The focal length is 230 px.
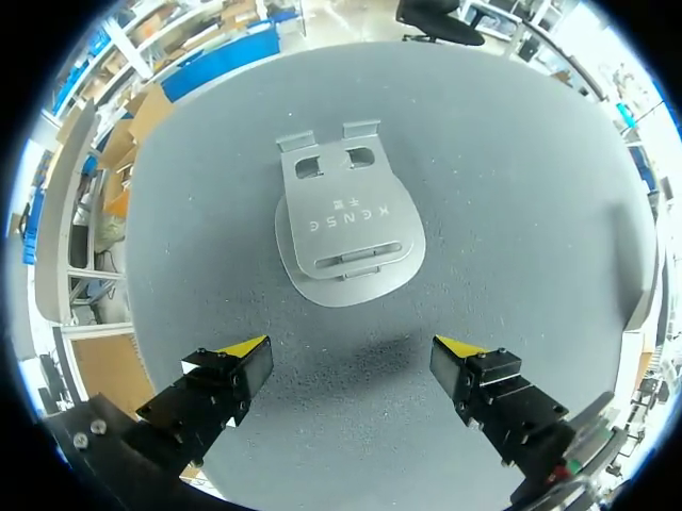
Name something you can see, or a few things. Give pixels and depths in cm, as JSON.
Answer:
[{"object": "table", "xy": [512, 192], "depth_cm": 13.8}, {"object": "stand", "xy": [346, 228], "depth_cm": 11.0}]

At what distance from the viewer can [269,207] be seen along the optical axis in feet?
0.44

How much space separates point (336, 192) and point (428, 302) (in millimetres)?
82

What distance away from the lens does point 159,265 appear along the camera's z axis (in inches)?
5.05

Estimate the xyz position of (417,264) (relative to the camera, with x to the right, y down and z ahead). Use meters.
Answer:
(0.039, 0.001, 0.128)

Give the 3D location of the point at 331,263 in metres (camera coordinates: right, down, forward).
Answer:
(-0.009, 0.000, 0.109)

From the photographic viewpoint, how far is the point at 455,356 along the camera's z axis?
0.259 ft

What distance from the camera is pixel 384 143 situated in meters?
0.14

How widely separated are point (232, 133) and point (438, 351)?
8.18 inches

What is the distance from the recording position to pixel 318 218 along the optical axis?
4.35 inches

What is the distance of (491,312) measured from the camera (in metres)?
0.13

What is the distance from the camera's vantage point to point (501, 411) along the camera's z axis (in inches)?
1.73

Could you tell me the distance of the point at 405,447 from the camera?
11.3 centimetres

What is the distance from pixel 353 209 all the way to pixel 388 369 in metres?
0.09

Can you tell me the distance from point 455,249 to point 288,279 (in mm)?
104

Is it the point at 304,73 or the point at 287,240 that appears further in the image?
the point at 304,73

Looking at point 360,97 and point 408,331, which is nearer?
point 408,331
